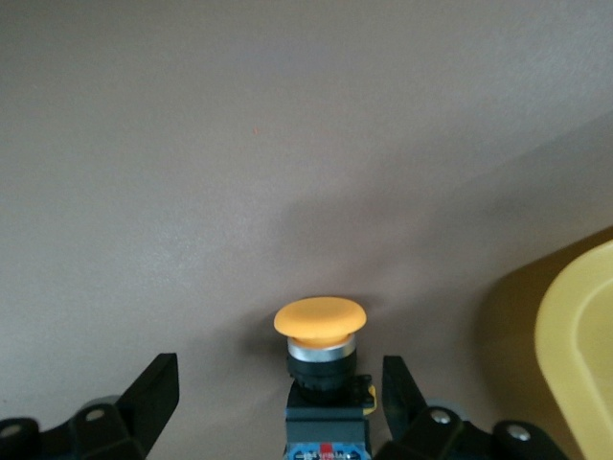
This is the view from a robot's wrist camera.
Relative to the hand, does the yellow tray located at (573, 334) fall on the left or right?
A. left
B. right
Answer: B
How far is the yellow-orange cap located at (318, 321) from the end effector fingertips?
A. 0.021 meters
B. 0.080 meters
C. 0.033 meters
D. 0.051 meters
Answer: C
